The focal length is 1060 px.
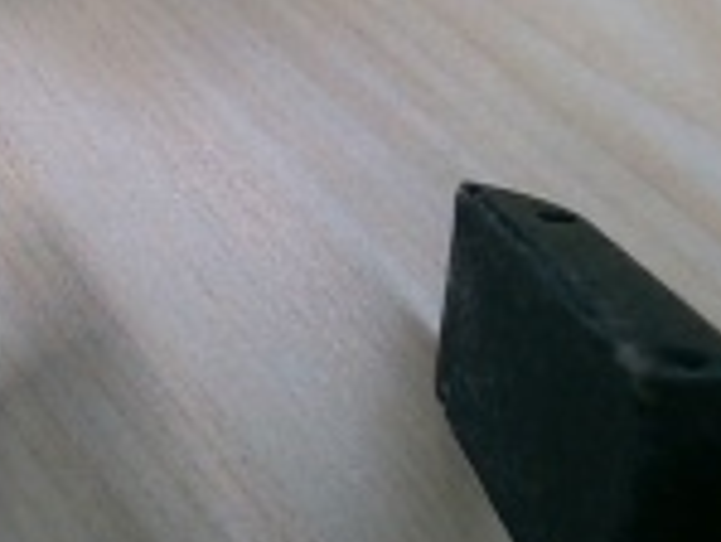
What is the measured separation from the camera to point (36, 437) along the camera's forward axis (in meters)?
0.106

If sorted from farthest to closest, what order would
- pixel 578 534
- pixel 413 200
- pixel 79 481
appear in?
pixel 413 200, pixel 79 481, pixel 578 534

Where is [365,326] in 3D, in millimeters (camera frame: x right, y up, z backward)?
(0, -6, -118)

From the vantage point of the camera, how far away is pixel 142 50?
0.128 m

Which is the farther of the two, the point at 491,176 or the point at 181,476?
the point at 491,176

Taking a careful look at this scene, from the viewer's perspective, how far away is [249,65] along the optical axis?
12.9cm

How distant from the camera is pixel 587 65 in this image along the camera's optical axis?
137 millimetres

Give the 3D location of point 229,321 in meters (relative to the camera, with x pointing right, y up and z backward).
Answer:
(-0.014, -0.006, -0.115)

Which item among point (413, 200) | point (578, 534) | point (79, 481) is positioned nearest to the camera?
point (578, 534)

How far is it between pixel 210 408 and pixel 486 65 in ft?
0.183

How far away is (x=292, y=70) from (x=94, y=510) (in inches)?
2.29

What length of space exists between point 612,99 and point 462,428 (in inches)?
1.95

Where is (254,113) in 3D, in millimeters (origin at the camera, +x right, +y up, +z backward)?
(-13, 19, -126)

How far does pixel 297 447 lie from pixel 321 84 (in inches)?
1.77

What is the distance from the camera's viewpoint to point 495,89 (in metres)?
0.134

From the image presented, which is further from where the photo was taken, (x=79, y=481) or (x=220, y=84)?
(x=220, y=84)

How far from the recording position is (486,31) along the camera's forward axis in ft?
0.451

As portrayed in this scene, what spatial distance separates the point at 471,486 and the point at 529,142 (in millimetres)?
42

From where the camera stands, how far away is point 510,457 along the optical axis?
0.086m

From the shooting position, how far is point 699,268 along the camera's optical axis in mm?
128

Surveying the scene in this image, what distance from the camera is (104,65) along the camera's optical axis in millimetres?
126
